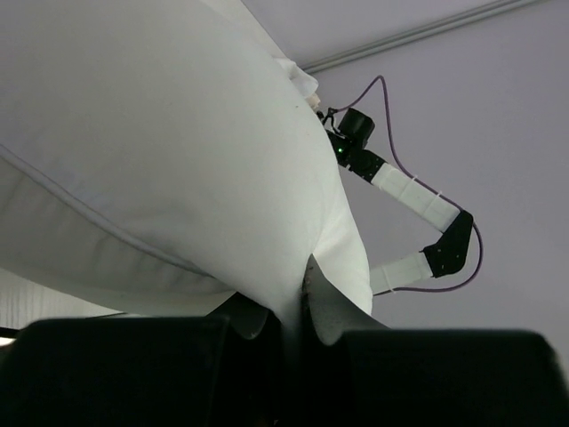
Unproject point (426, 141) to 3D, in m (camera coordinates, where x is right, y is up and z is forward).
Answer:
(0.410, 0.215, 1.032)

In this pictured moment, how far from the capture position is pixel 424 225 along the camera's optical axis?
1.003 m

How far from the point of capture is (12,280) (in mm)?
325

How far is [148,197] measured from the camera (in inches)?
3.79

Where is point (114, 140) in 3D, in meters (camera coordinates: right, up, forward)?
(-0.049, 0.021, 0.098)

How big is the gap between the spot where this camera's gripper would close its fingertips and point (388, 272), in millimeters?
607

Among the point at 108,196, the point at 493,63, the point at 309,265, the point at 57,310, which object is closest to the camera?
the point at 108,196

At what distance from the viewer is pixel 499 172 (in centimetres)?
94.0

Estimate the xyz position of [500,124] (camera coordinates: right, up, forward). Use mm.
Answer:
(586, 250, 954)

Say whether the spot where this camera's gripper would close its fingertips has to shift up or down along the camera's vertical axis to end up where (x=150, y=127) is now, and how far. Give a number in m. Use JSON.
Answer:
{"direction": "up", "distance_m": 0.044}

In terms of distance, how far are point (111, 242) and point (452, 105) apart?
1.107m

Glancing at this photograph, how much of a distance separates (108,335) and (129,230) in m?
0.067

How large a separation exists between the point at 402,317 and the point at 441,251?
417 millimetres

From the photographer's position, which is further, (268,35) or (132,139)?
(268,35)

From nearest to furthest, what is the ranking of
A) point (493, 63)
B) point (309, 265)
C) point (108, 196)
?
point (108, 196)
point (309, 265)
point (493, 63)

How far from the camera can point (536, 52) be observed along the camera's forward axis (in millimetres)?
938

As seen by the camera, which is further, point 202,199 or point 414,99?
point 414,99

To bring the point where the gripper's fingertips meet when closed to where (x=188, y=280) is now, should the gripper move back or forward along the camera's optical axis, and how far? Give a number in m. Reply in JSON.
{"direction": "back", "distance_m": 0.048}

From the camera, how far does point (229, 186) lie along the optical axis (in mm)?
102

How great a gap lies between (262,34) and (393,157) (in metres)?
0.521

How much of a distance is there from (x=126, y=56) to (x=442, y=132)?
1.057 metres

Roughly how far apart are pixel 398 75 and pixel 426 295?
68.2 cm

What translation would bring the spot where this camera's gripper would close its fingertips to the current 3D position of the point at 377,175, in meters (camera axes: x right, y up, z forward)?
(0.182, 0.099, 0.570)

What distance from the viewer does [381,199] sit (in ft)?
3.495

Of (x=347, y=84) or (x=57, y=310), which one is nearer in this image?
(x=57, y=310)

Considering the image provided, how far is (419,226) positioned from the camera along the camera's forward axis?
1.008 m

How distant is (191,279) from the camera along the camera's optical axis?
0.101 m
